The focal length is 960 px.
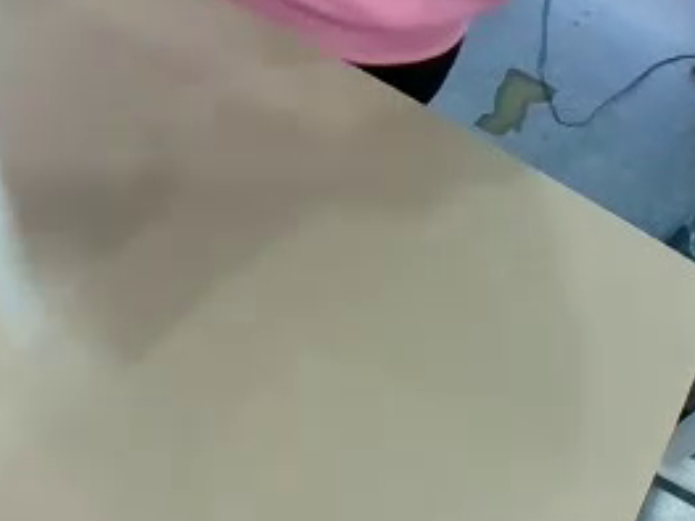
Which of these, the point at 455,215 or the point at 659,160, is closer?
the point at 455,215

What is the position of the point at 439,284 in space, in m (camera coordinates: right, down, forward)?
(0.072, 0.019, 0.750)

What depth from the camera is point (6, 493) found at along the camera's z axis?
632mm

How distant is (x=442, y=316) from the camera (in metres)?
0.737

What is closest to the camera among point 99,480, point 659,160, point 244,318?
point 99,480

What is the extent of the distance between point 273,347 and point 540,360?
0.206 m

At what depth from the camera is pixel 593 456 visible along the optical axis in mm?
697

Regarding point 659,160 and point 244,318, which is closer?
point 244,318

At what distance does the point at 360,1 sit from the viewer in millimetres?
832

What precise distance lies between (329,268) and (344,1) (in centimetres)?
25.4

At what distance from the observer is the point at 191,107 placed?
0.801 metres

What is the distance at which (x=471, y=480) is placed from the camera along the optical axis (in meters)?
0.678

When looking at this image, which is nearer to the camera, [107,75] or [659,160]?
[107,75]

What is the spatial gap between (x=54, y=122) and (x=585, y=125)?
1436 mm

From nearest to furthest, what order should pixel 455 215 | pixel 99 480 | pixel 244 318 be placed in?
pixel 99 480
pixel 244 318
pixel 455 215

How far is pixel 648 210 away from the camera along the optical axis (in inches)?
74.93

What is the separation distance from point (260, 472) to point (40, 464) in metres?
0.157

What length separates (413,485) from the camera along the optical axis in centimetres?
67.0

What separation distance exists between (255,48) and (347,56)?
11.0 cm

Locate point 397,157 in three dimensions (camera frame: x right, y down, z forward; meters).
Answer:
(0.041, -0.087, 0.803)

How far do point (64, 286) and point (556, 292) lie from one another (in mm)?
387

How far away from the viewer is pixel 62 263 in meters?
0.719

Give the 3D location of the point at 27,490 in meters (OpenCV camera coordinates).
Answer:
(-0.228, 0.156, 0.635)
